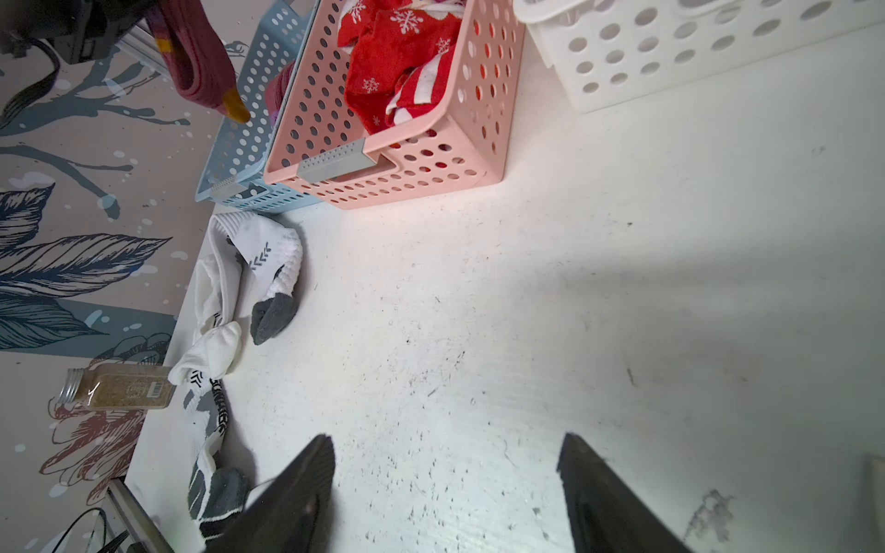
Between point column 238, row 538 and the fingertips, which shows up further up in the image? the fingertips
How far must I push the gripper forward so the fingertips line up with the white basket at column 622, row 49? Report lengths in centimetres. 12.6cm
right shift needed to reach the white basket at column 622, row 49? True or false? true
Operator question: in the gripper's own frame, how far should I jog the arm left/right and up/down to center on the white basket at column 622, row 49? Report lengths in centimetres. right: 8.9cm / up: 11.3cm
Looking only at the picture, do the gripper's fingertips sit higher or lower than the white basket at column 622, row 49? lower
